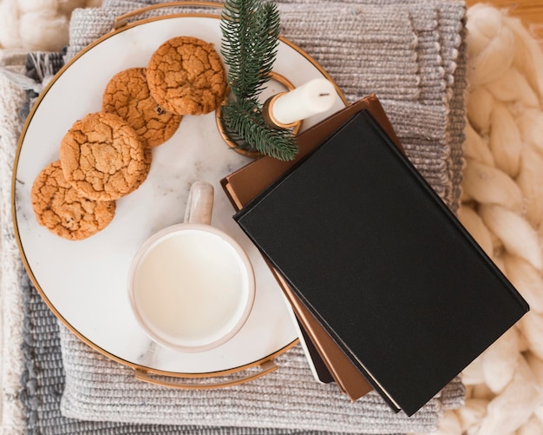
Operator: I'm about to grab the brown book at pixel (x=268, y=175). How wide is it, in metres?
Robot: Best guess: 0.14 metres.
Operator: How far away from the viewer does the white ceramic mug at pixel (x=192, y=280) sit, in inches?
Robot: 28 inches or so.
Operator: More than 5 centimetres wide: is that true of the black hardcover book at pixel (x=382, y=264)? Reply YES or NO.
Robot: YES
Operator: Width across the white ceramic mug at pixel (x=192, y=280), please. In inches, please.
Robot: I'd put it at 4 inches.
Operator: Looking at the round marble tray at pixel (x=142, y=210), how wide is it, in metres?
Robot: About 0.30 metres, judging by the image.
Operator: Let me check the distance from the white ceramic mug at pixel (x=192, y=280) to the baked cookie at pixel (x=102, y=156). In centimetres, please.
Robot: Straight line: 13 centimetres.
